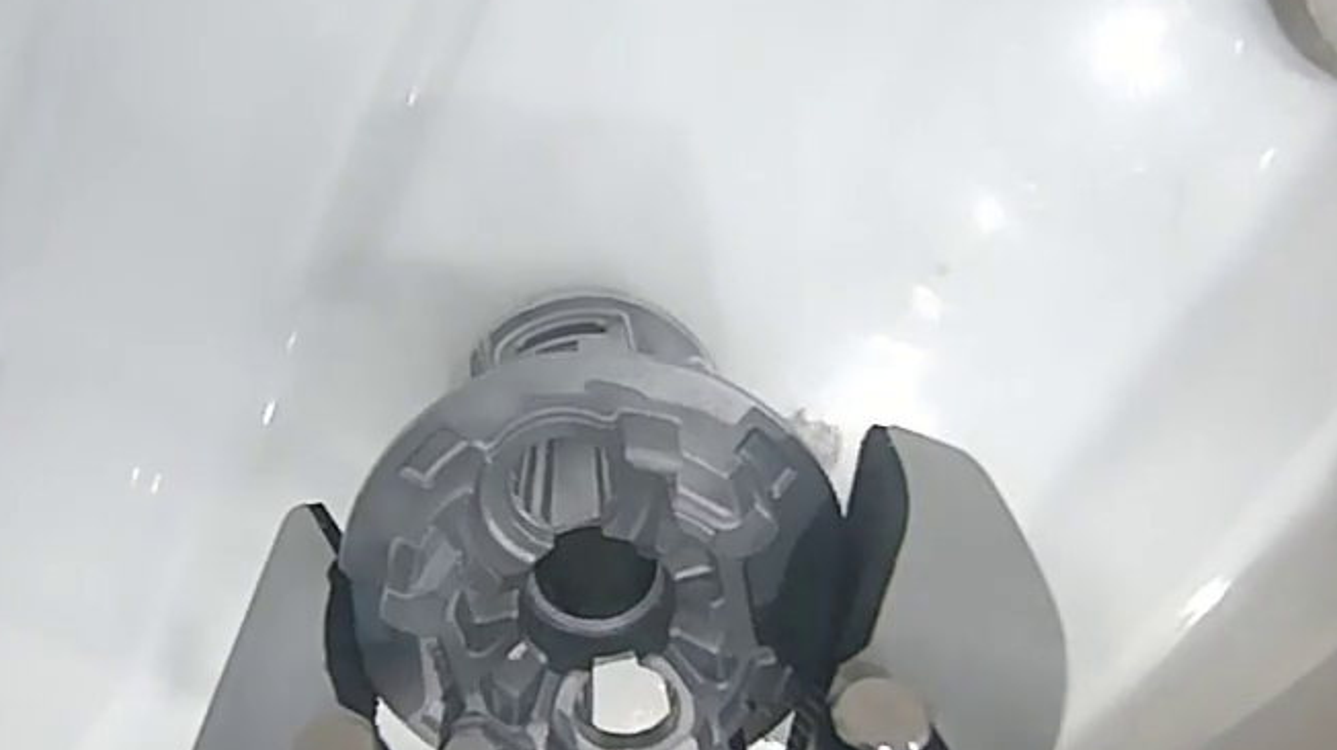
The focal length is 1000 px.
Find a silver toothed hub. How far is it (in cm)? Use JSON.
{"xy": [560, 556], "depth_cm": 11.3}
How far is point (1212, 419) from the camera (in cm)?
17.4
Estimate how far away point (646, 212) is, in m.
0.156
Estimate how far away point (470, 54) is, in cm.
14.5
